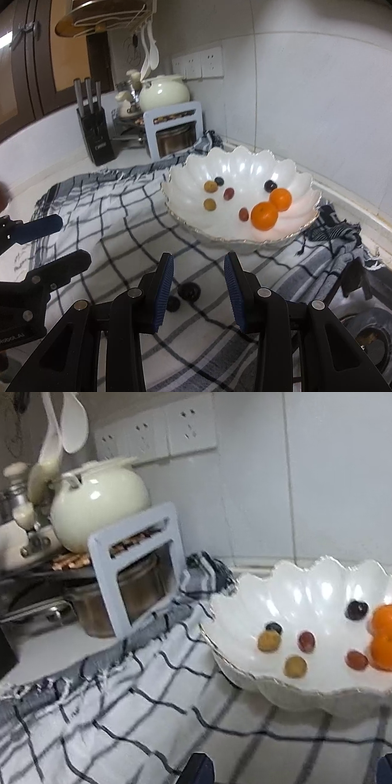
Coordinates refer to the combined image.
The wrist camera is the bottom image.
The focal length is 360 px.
Farther one, point column 343, row 703 or point column 107, row 430?
=> Point column 107, row 430
Farther one, the white scalloped bowl at column 299, row 592 or the blue-framed rack at column 138, row 566?
=> The blue-framed rack
Farther one, point column 237, row 396 or point column 18, row 664?
=> Point column 18, row 664
Farther one, point column 131, row 759 or point column 120, row 488?
=> Point column 120, row 488
